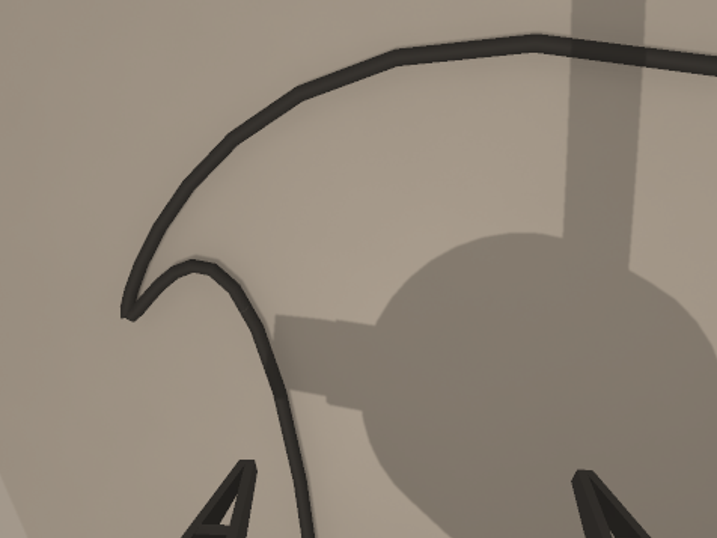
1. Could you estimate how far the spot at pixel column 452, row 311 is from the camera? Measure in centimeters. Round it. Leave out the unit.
14
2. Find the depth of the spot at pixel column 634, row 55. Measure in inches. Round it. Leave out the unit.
5
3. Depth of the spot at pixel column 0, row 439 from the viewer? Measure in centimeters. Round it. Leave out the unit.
18
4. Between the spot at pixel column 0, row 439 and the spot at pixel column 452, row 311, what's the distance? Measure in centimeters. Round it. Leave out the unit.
17
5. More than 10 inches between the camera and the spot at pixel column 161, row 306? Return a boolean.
False
